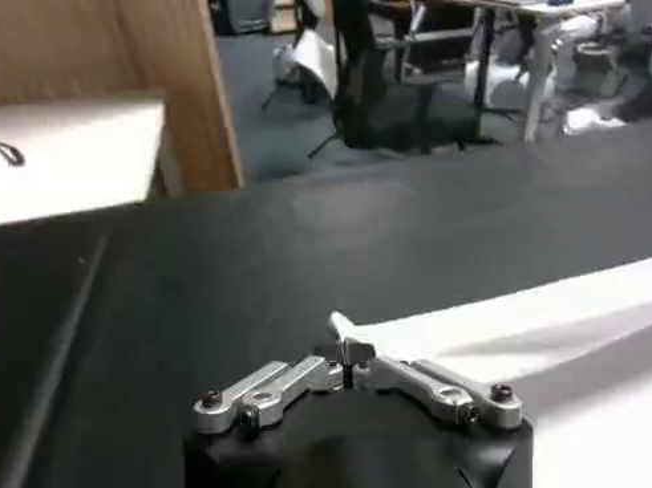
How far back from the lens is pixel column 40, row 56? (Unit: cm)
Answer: 114.3
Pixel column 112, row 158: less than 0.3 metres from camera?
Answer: no
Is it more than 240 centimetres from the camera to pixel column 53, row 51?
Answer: no
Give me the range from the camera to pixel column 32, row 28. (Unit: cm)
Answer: 110.8
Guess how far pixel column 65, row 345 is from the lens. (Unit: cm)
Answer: 38.5
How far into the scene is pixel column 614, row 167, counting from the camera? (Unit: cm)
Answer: 55.9
